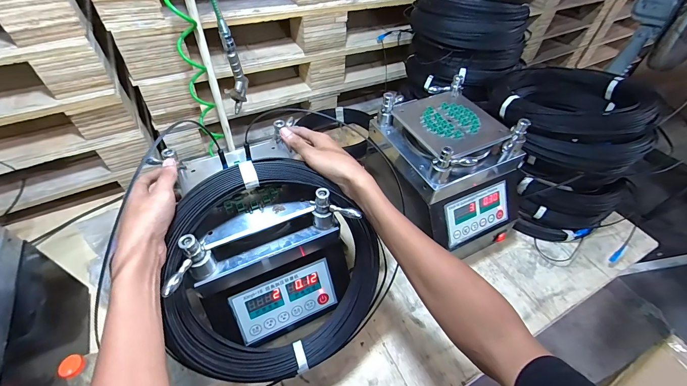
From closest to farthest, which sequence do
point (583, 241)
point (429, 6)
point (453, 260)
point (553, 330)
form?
point (453, 260)
point (583, 241)
point (429, 6)
point (553, 330)

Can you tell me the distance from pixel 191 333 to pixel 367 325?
329 mm

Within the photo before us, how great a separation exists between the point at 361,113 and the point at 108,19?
2.158 ft

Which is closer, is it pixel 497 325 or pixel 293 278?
pixel 497 325

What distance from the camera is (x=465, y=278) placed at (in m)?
0.353

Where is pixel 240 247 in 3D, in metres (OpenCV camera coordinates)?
(-0.145, 0.077, 0.430)

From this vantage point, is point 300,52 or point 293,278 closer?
point 293,278

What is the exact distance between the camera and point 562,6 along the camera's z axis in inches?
54.37

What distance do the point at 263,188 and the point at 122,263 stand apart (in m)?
0.194

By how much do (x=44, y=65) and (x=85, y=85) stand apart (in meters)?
0.074

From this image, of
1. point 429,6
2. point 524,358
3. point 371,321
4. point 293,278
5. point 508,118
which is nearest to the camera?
point 524,358

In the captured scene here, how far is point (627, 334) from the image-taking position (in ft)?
4.518

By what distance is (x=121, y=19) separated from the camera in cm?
64.7

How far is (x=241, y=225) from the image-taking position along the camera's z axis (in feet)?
1.349

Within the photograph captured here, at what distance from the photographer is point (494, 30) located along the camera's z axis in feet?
2.542

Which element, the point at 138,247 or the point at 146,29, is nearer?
the point at 138,247

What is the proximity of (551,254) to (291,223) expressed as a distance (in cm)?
62.4

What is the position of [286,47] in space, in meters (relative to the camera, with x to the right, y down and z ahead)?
(-0.170, -0.431, 0.902)

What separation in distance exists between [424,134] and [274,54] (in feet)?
1.807

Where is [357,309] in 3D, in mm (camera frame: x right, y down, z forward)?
(22, 178, 465)

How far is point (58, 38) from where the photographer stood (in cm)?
62.9

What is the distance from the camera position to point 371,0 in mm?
868

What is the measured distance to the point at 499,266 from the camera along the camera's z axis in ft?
2.259
